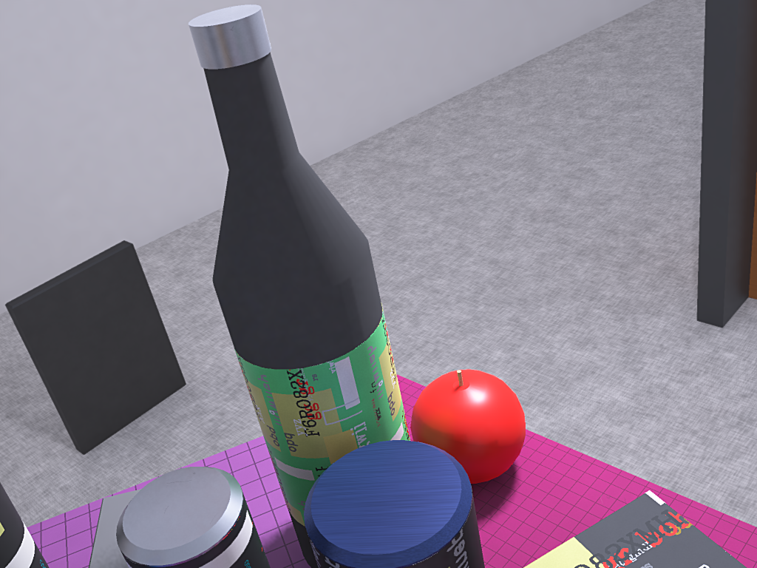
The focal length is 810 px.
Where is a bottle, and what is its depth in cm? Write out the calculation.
Location: (292, 276)
Opposite edges: (219, 304), (370, 254)
Size in the image = √((370 - 219)² + (304 - 254)²) = 159 px
Real size ≈ 7.3 cm
Depth = focal length · real size / size in the image = 810 · 7.3 / 159 = 37.2 cm
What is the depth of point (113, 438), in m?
2.014
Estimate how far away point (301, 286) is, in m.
0.354
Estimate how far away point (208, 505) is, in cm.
33.1
